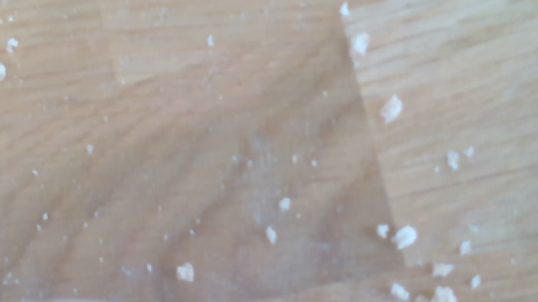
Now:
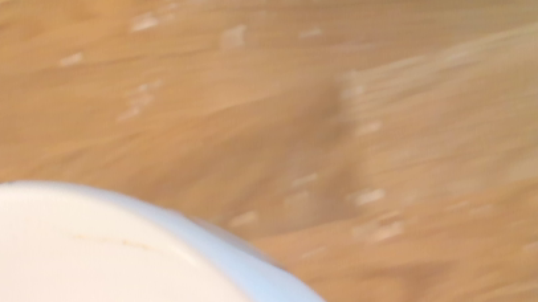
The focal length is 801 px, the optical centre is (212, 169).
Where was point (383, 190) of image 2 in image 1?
[420, 228]
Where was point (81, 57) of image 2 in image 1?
out of view
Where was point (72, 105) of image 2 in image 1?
out of view
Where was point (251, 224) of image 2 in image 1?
[187, 288]
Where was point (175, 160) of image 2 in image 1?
[58, 176]
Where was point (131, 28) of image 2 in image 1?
out of view
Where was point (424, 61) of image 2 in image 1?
out of view
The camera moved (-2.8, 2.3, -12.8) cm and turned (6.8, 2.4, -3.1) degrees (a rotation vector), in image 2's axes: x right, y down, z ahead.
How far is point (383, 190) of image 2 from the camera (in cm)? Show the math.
In image 1: (420, 228)
Lens distortion: small
Corrected for the turn = (420, 228) rotated by (-6.8, -2.4, 3.1) degrees = (382, 334)
Shift in y = 334 - 190 = 144 px
Pixels from centre = 334 - 169 = 165 px
Depth = (focal length * move down - pixels from centre * move ahead) / shift = (801 * 2.3 - 165 * (-12.8)) / 144 = (1842.3 - (-2112)) / 144 = 3954.3 / 144 = 27.5 cm
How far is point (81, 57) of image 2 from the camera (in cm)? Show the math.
In image 1: out of view, so can't triangulate
Depth ~ 31.7 cm
